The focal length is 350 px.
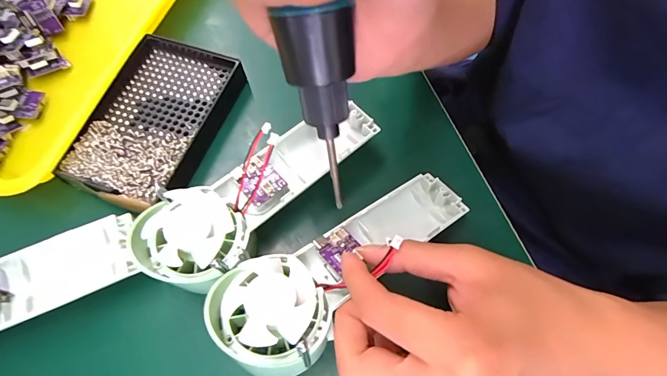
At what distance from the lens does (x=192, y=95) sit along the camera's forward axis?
286mm

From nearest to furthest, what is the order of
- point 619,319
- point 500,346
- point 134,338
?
1. point 500,346
2. point 619,319
3. point 134,338

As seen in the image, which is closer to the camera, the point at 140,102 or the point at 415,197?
the point at 415,197

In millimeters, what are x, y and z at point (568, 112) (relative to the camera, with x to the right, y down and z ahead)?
(160, -51, 241)

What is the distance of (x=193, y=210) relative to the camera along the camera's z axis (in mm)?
225

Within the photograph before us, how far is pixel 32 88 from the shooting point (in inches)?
11.52

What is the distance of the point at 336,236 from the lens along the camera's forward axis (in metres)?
0.23

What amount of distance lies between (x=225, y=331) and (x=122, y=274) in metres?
0.08

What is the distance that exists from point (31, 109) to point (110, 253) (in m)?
0.16

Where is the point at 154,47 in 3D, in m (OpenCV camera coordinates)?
(-0.153, -0.120, 0.303)

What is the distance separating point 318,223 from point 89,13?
301mm

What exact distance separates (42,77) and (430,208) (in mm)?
334

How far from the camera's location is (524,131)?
0.914 ft

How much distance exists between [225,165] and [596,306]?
25.2 centimetres

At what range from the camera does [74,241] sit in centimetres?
22.5

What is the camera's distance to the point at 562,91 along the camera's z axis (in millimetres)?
242

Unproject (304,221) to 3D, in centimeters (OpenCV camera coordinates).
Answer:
(-2.1, 2.4, 25.9)

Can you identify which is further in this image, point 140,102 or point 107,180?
point 140,102

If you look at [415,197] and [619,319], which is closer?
[619,319]

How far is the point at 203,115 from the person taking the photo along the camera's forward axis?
0.28 meters

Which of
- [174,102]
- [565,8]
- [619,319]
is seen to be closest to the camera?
[619,319]

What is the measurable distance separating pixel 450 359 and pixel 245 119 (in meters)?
0.23

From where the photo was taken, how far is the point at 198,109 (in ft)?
0.92
